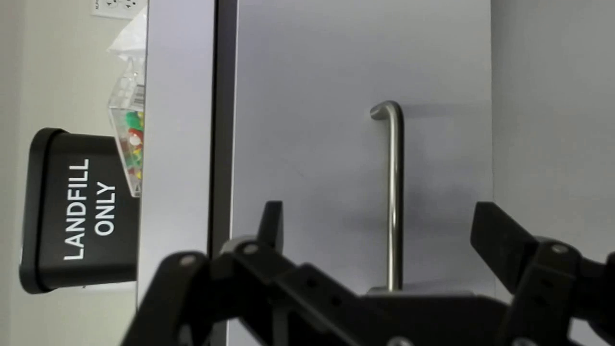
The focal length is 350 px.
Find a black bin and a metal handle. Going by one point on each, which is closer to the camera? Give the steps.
Black bin: pixel (79, 245), depth ≈ 39.6 cm
Metal handle: pixel (385, 111), depth ≈ 18.1 cm
Depths: 18.1 < 39.6
Closer to the camera: metal handle
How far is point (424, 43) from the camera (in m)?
0.206
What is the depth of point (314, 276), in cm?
9.4
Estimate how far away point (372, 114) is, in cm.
19.3
